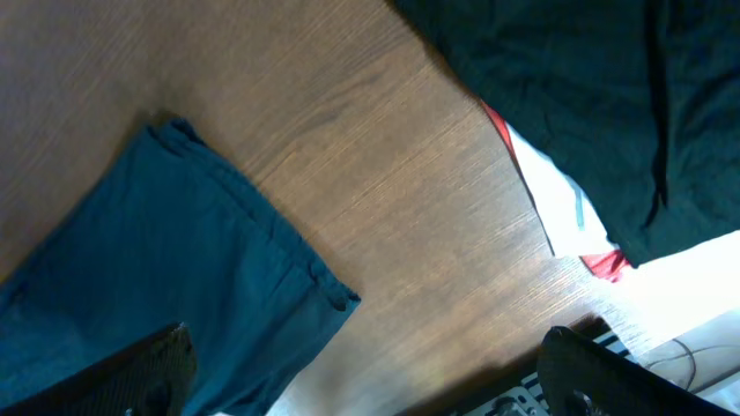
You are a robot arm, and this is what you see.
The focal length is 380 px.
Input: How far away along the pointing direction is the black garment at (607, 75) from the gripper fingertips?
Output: 23.7 cm
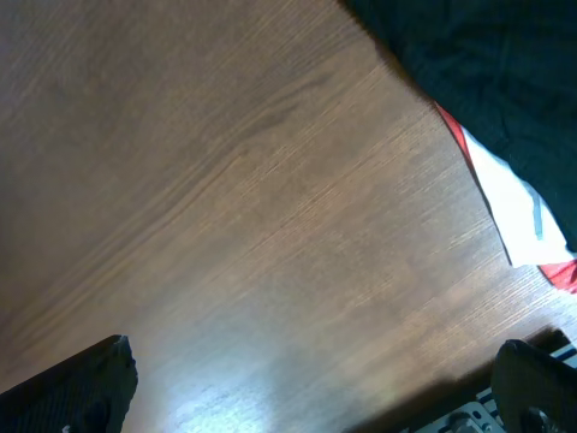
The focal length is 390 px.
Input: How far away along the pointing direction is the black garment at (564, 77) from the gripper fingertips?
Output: 23.5 cm
